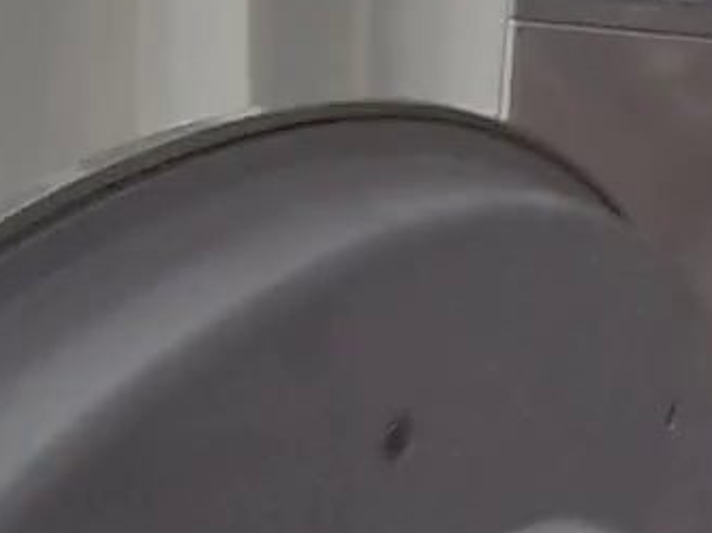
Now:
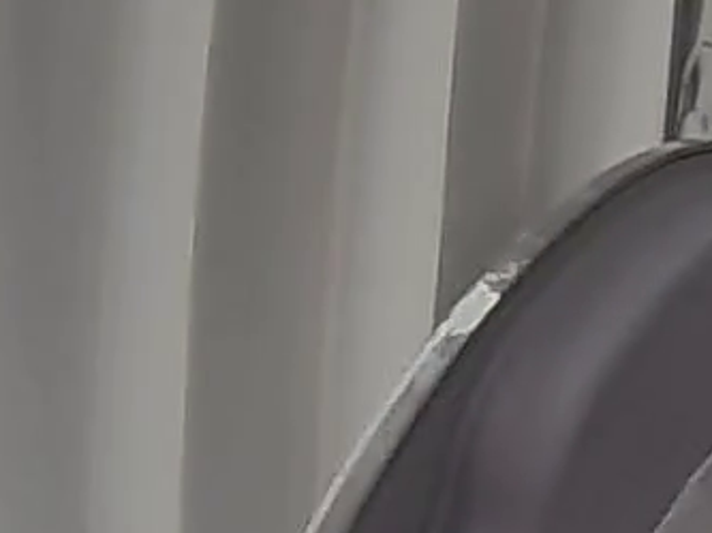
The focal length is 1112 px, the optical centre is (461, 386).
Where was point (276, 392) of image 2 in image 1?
hidden
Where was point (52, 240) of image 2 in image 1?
out of view
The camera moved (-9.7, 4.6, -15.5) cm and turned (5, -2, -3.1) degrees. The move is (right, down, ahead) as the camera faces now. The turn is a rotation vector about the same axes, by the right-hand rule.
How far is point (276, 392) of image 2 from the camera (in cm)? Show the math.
In image 1: hidden, so can't triangulate
Depth ≈ 103.0 cm
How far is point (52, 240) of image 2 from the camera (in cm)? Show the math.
In image 1: out of view, so can't triangulate
Depth ≈ 101.2 cm
